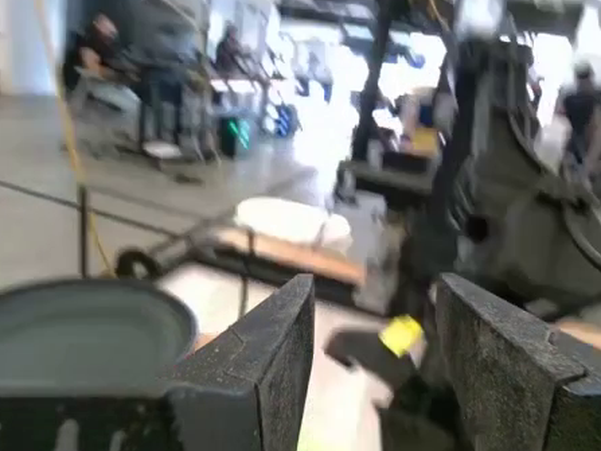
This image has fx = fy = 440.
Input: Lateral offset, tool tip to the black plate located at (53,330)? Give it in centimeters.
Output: left: 28.3
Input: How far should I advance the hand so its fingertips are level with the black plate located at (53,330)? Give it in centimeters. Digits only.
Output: 25.4
